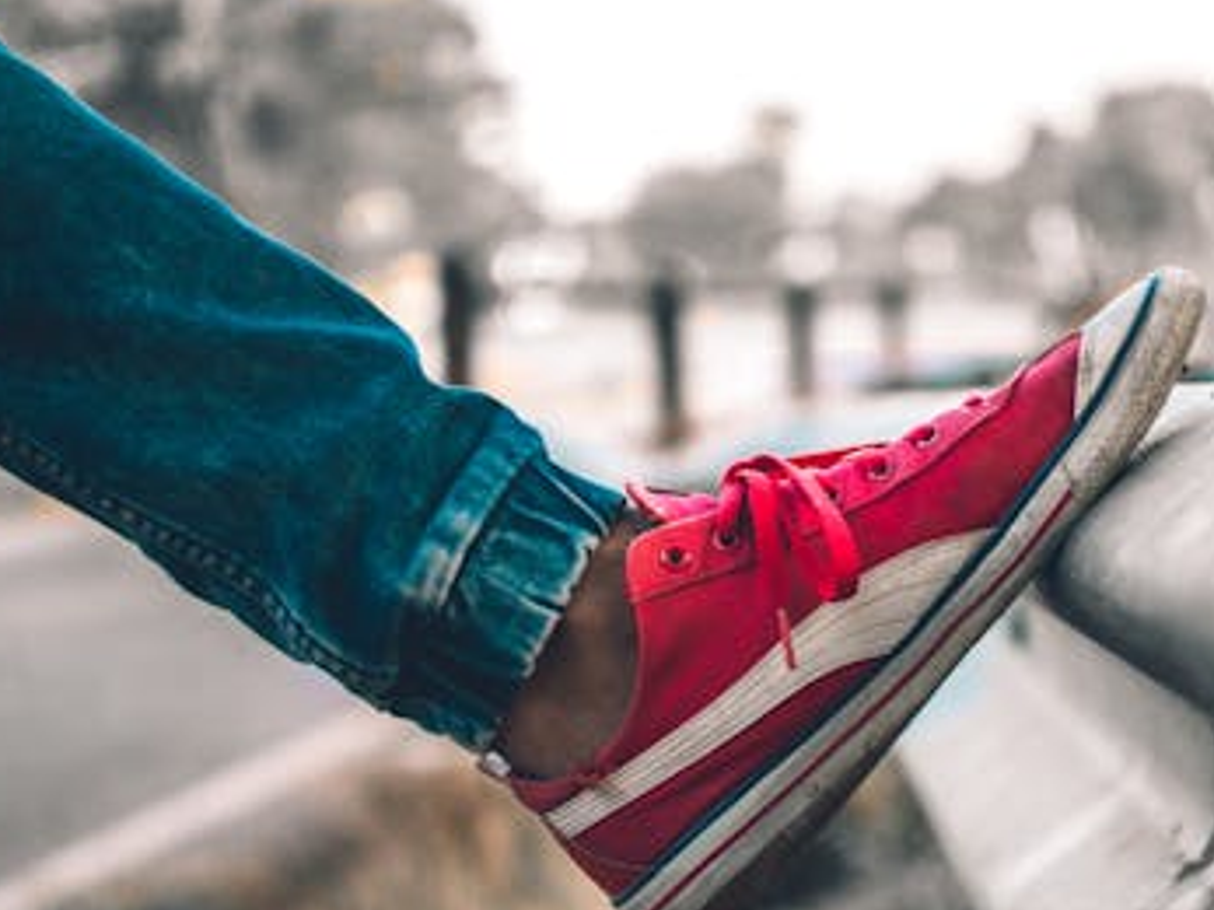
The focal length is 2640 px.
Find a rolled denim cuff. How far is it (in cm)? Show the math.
Location: (498, 586)
Endpoints: (435, 729), (551, 460)
Size in the image = sqrt((551 - 435)^2 + (729 - 460)^2) = 293 px
True size ≈ 9.7 cm
Depth = focal length * true size / size in the image = 2640 * 9.7 / 293 = 87.4 cm
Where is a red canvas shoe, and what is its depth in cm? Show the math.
Location: (834, 614)
Endpoints: (582, 866), (1191, 278)
Size in the image = sqrt((1191 - 582)^2 + (866 - 278)^2) = 847 px
True size ≈ 28.4 cm
Depth = focal length * true size / size in the image = 2640 * 28.4 / 847 = 88.5 cm
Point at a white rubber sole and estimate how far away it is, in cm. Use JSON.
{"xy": [939, 635], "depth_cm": 89.1}
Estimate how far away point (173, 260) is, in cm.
86.6
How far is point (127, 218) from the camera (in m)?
0.862
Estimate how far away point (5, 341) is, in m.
0.860
